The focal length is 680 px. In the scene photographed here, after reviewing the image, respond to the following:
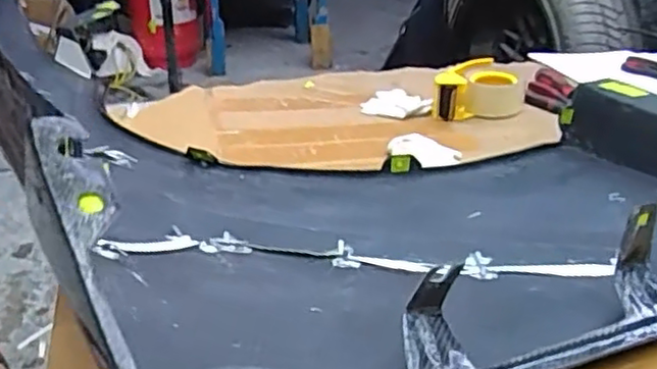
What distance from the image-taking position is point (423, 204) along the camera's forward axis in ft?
2.42

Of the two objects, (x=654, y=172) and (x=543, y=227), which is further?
(x=654, y=172)

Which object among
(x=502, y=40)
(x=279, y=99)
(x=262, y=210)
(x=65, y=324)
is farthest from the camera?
(x=502, y=40)

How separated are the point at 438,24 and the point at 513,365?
1.86m

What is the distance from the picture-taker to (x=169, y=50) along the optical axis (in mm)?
2725

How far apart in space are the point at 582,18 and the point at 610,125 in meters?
0.89

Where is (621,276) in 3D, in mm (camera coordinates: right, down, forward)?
(226, 71, 523)

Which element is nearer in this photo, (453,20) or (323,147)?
(323,147)

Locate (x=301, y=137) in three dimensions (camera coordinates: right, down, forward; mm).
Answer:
(-37, -65, 935)

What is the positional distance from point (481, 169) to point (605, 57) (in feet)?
2.10

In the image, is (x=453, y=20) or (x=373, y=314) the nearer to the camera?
(x=373, y=314)

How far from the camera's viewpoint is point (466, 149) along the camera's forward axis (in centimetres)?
90.7

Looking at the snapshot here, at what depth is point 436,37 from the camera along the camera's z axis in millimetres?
2180

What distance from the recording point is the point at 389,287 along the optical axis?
0.55m

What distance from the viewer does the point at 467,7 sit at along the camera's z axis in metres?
1.99

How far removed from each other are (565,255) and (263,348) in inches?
12.45

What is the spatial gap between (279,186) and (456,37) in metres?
1.48

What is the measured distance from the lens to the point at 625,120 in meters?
0.80

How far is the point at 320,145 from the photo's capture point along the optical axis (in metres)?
0.91

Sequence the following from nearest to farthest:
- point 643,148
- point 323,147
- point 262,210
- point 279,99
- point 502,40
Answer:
1. point 262,210
2. point 643,148
3. point 323,147
4. point 279,99
5. point 502,40

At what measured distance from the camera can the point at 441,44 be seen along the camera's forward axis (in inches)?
84.82

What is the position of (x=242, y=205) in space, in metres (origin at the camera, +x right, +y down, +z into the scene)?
(-0.089, 0.022, 0.701)

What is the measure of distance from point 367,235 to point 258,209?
0.389ft
